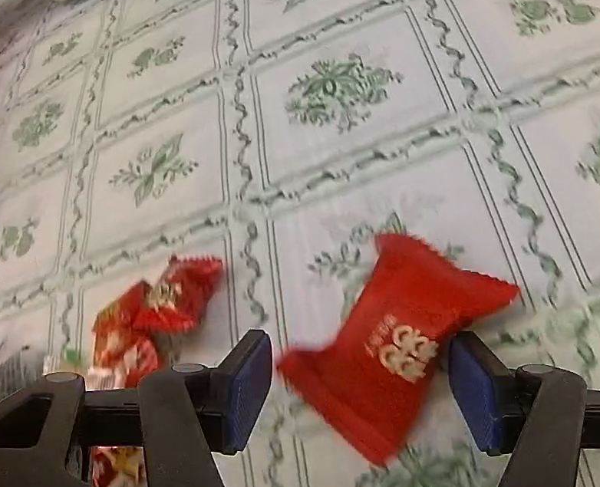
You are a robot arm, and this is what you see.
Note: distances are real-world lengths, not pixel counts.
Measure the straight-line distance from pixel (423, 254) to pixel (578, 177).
about 6.2 centimetres
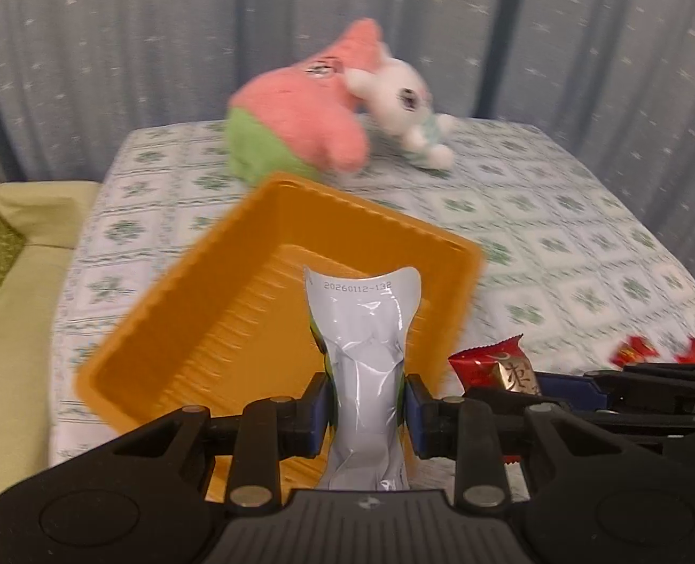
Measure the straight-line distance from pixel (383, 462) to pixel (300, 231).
about 29.2 centimetres
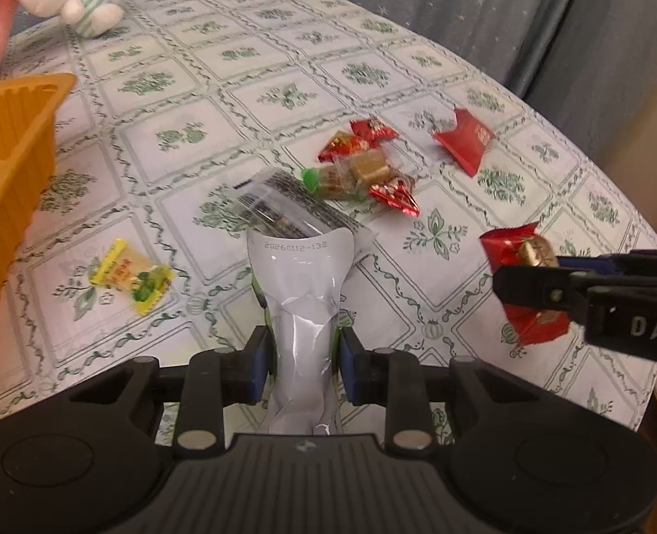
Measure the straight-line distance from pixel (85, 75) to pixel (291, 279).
about 33.1 centimetres
